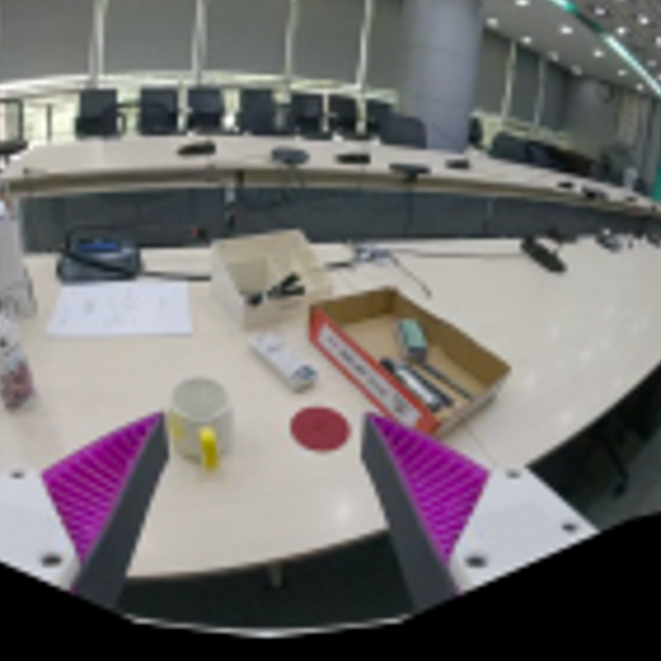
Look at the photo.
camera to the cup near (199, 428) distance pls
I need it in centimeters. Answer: Maybe 48.8 cm.
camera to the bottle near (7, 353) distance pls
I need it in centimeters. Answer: Maybe 43.4 cm.
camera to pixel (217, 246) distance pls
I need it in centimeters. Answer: Maybe 82.4 cm.
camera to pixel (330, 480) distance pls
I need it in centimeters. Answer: Maybe 54.0 cm.
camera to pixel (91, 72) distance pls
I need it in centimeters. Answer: Maybe 360.7 cm.
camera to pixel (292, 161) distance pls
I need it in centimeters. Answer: Maybe 206.0 cm.
